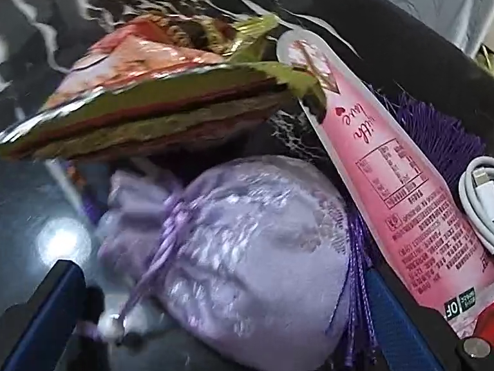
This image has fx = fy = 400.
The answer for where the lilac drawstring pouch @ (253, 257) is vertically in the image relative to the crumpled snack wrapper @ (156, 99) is down.
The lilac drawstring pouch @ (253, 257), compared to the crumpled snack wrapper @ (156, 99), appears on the right side in the image.
